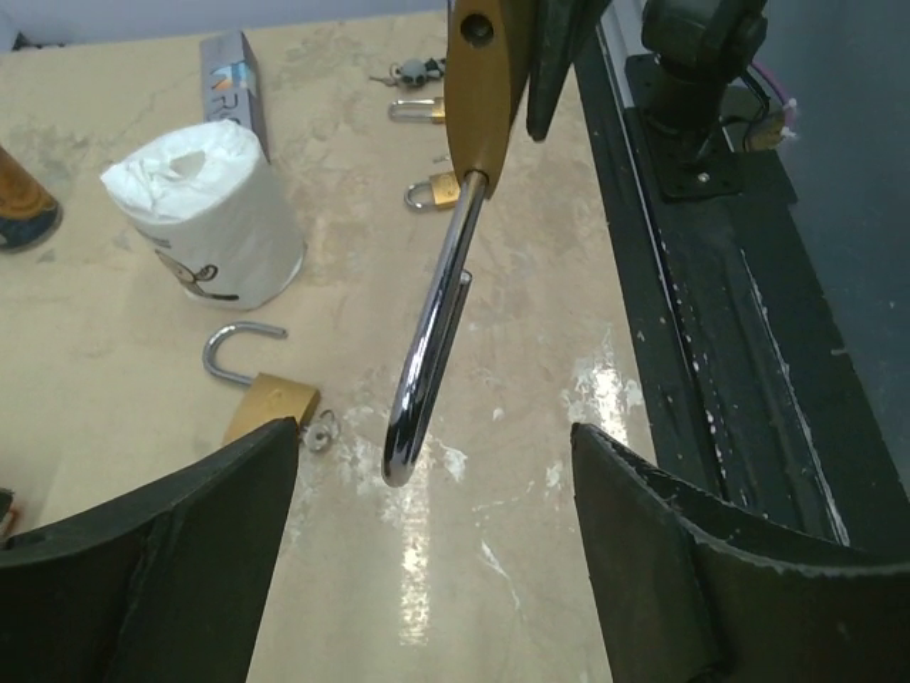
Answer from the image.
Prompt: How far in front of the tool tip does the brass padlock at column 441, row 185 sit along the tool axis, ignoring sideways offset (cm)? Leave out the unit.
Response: 36.8

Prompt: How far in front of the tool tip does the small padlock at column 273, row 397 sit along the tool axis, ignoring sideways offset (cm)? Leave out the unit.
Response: 16.6

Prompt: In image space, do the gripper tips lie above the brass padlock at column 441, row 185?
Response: no

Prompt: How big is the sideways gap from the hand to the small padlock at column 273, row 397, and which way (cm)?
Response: 13.2 left

